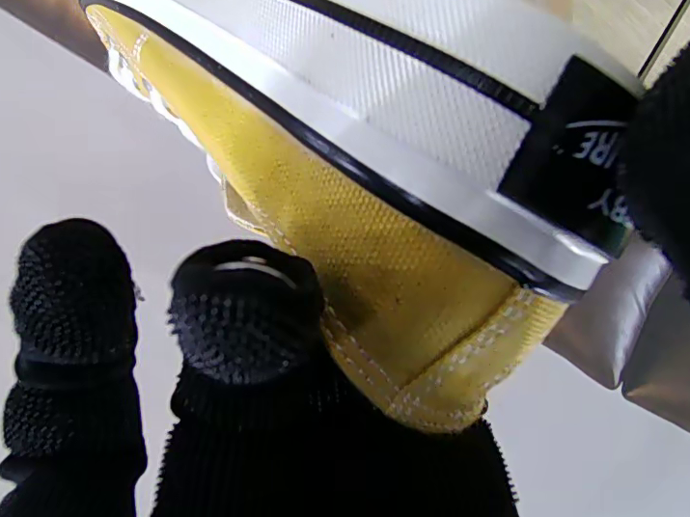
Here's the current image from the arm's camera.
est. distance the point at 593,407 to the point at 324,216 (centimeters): 53.1
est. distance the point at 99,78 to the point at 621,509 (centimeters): 61.8
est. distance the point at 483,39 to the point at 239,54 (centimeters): 4.3
